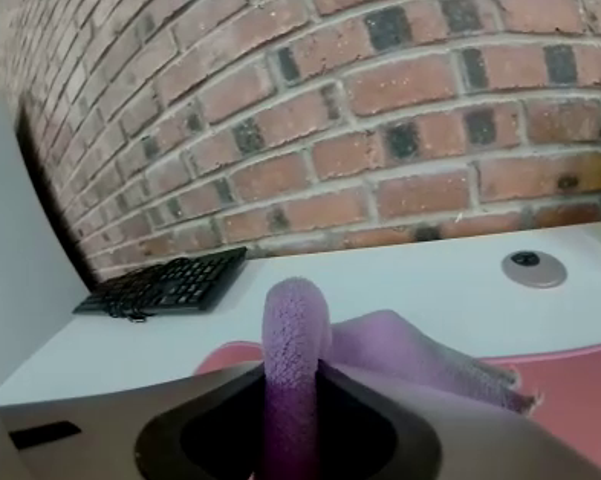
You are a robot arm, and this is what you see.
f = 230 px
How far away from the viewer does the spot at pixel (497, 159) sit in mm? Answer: 196 mm
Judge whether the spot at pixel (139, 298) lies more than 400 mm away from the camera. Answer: no
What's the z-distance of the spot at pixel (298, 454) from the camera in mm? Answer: 73 mm
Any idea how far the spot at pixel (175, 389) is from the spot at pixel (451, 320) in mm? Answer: 171 mm
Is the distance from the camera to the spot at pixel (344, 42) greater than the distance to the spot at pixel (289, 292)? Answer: yes
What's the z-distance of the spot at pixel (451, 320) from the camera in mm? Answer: 144 mm
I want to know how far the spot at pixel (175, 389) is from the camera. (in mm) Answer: 67 mm
